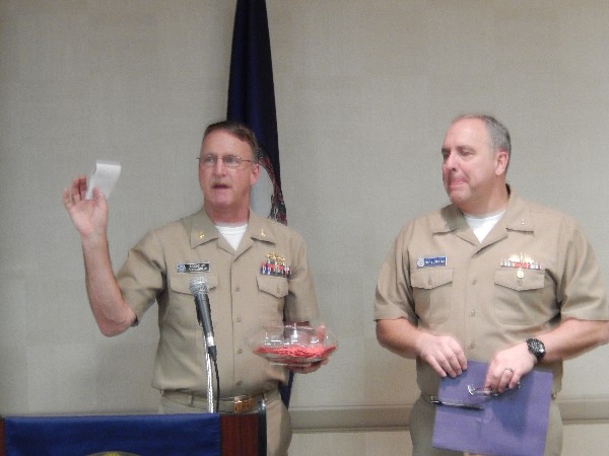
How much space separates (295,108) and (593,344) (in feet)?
6.28

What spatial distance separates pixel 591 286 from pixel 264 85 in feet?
5.85

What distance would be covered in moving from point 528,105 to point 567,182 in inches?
16.3

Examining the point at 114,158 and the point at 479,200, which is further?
the point at 114,158

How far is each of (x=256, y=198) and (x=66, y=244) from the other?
95 cm

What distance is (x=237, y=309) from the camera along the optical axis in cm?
291

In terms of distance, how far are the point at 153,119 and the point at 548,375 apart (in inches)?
90.2

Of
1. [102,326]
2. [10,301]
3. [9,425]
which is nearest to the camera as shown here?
[9,425]

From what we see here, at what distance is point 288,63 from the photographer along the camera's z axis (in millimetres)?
4082

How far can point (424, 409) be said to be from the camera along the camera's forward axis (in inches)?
111

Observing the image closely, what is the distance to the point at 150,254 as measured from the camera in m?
2.91

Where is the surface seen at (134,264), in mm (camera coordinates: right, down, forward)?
(-577, 126, 2908)

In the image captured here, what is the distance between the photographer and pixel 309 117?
4070mm

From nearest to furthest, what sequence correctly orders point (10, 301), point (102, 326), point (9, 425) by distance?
point (9, 425)
point (102, 326)
point (10, 301)

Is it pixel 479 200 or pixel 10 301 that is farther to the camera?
pixel 10 301

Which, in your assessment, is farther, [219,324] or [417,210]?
[417,210]

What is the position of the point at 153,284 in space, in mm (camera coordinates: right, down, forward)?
(-508, 190, 2891)

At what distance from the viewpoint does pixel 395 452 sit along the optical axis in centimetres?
405

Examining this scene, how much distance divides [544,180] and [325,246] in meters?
1.09

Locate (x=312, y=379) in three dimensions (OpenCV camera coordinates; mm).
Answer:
(36, 715, 4039)

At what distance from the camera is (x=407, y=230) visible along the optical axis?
9.68 feet

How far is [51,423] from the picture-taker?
2006 millimetres

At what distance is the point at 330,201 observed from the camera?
4051 mm
